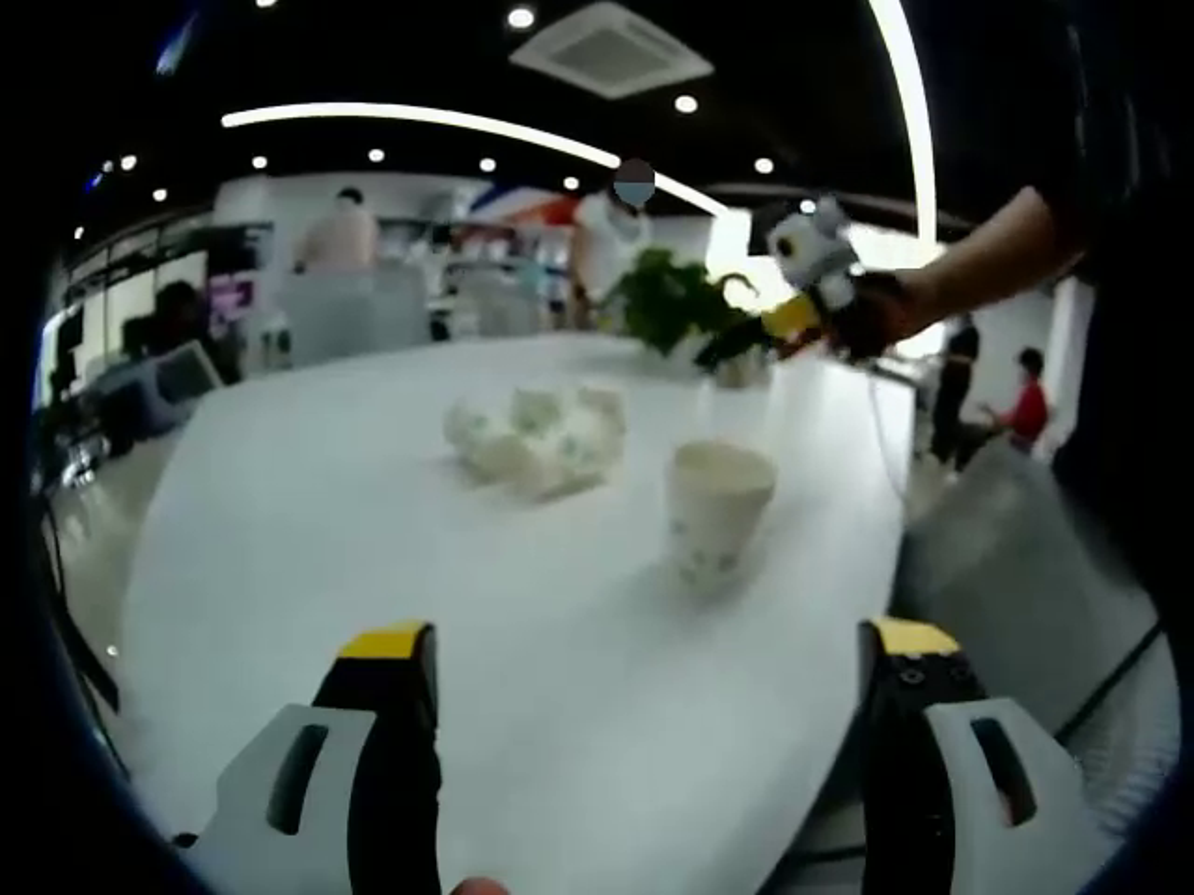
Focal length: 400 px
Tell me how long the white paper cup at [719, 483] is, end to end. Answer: It's about 10.0 cm long.
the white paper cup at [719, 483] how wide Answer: Best guess: 6.0 cm.
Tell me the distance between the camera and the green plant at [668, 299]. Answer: Looks like 80.6 cm.
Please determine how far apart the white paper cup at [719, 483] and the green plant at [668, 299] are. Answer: Approximately 67.5 cm.
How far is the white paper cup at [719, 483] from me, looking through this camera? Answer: 23.4 cm from the camera.
